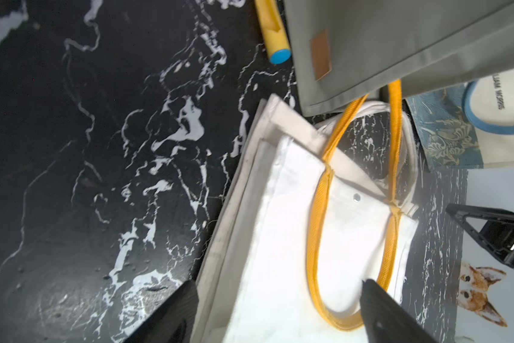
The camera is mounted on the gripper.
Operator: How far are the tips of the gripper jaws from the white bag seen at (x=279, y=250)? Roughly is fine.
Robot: 5 inches
